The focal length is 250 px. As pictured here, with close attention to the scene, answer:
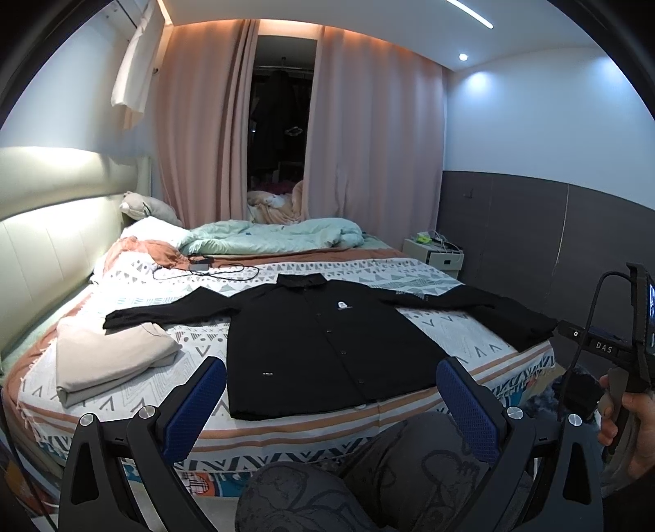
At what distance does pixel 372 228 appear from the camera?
214.7 centimetres

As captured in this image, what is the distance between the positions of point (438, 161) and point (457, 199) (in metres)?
0.425

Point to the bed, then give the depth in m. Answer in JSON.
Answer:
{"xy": [409, 278], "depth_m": 1.137}

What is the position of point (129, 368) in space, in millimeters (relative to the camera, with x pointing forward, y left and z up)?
(385, 409, -172)

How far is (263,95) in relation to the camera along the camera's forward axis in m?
1.883

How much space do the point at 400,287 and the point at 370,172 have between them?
136.0 centimetres

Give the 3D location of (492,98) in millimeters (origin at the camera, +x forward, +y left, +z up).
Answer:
(1506, -1544, 1756)

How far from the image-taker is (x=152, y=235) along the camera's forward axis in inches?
43.56

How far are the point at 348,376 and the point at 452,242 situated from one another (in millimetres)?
2108

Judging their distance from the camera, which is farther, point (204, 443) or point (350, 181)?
point (350, 181)

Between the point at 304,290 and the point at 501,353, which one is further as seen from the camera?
the point at 304,290

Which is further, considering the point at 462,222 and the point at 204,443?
the point at 462,222

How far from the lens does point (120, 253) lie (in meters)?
0.899

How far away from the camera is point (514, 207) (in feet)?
4.934

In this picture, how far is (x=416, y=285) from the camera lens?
42.69 inches

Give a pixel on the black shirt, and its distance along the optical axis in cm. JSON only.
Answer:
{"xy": [324, 340], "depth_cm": 62.8}

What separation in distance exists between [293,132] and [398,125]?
0.985 m

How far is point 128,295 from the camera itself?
760 mm

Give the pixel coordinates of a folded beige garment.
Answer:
(111, 356)

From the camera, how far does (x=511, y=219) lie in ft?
5.060
